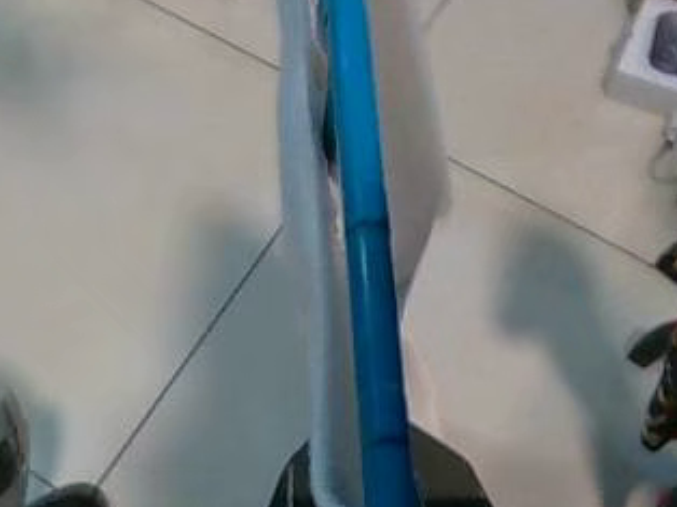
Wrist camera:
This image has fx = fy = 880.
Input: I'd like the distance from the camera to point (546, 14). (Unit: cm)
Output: 106.3 cm.
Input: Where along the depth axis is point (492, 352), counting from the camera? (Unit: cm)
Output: 89.2 cm.
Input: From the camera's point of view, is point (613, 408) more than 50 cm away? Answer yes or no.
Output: Yes.
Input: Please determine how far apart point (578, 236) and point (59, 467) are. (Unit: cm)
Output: 59.3 cm.
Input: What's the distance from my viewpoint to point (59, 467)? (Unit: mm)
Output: 849 mm.
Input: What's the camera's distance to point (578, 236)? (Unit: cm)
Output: 94.8 cm.
